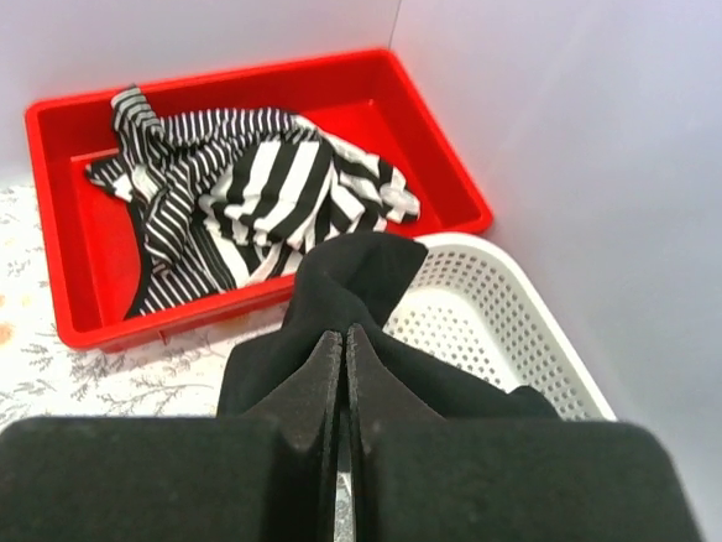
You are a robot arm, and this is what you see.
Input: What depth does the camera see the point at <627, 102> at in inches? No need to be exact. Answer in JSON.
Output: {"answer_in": 14}
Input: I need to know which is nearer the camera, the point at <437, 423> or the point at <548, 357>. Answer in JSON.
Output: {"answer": "point at <437, 423>"}
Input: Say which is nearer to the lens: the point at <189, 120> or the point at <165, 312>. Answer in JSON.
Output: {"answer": "point at <165, 312>"}
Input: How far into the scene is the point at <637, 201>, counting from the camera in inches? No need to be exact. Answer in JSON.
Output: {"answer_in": 15}
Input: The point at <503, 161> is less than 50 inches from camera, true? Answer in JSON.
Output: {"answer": true}
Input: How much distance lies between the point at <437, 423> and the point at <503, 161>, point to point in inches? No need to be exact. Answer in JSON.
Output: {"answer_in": 20}
